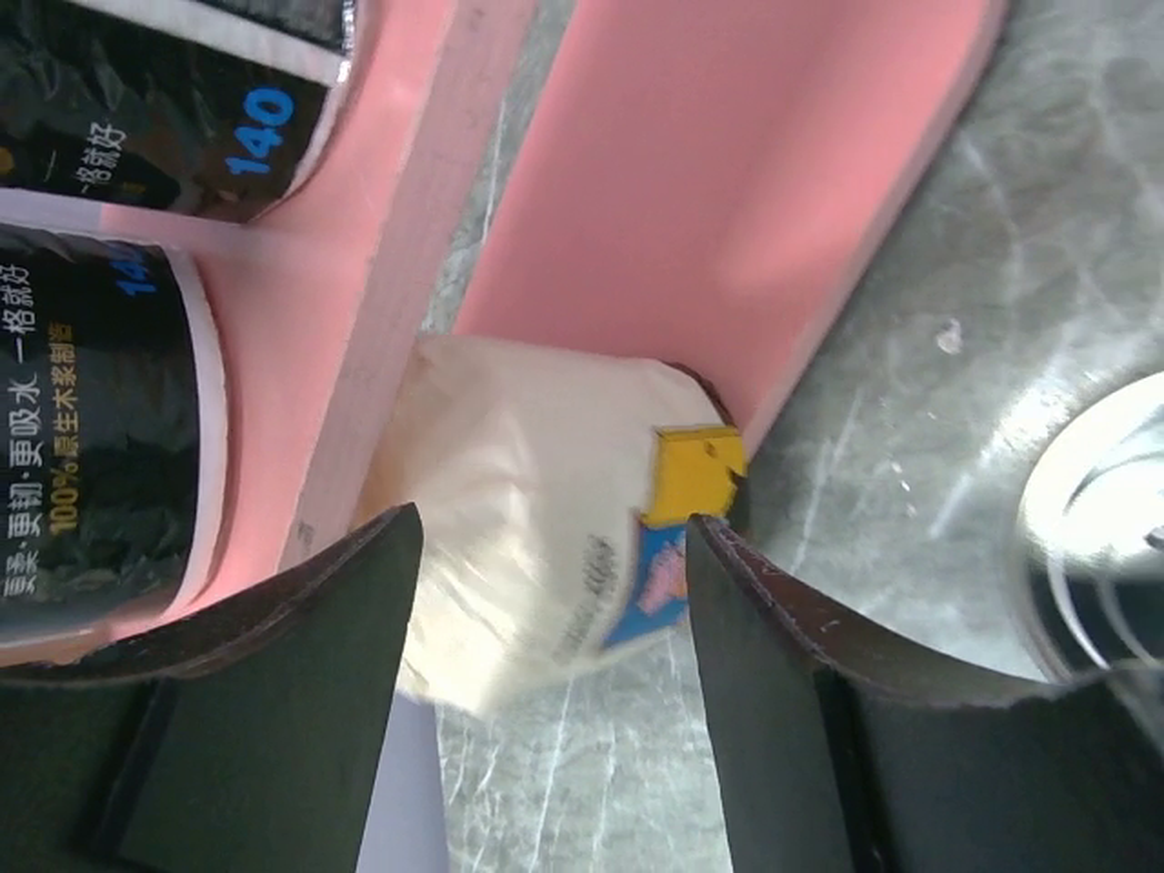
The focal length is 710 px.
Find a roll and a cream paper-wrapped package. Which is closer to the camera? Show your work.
Roll: at (195, 108), depth ≈ 12.0 cm
Cream paper-wrapped package: at (555, 468), depth ≈ 19.3 cm
Compare the depths: 12.0 < 19.3
Answer: roll
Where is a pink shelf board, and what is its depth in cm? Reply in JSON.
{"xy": [721, 162], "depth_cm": 27.2}
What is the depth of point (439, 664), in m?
0.203
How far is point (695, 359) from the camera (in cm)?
28.1
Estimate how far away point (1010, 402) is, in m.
0.229
